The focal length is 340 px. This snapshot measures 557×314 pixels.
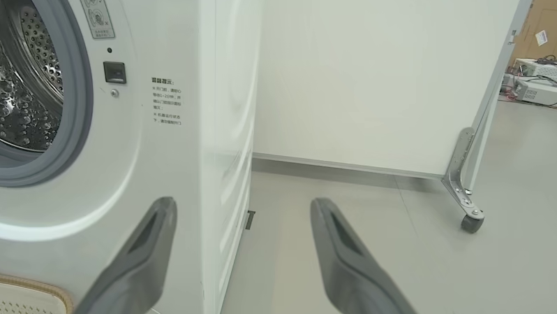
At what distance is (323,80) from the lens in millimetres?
960

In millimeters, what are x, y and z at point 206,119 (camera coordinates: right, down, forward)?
(-73, -39, 346)

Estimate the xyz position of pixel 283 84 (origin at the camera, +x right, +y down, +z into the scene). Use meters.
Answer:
(0.009, -0.194, 0.967)

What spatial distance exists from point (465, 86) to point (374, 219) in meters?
0.40

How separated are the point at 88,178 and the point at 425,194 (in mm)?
992

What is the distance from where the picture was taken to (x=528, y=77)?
95.98 inches

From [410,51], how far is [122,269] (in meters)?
0.96

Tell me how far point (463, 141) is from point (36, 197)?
3.362 ft

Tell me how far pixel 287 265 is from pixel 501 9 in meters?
0.76

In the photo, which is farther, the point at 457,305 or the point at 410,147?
the point at 410,147

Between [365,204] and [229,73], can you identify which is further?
[365,204]

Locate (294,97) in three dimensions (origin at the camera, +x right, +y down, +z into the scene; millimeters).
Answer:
(38, -162, 979)

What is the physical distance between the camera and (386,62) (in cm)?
93.6

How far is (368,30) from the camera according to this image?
35.60 inches

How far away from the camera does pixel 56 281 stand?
0.44 metres

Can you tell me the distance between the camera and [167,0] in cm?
29.1

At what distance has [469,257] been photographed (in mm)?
850

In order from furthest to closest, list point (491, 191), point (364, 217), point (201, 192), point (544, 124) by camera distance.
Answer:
point (544, 124)
point (491, 191)
point (364, 217)
point (201, 192)

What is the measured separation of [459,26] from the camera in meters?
0.89

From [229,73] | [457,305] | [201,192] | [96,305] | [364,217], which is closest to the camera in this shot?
[96,305]

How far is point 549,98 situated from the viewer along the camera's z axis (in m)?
2.19

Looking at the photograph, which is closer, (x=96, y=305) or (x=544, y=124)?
(x=96, y=305)

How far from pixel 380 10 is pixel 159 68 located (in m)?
0.71
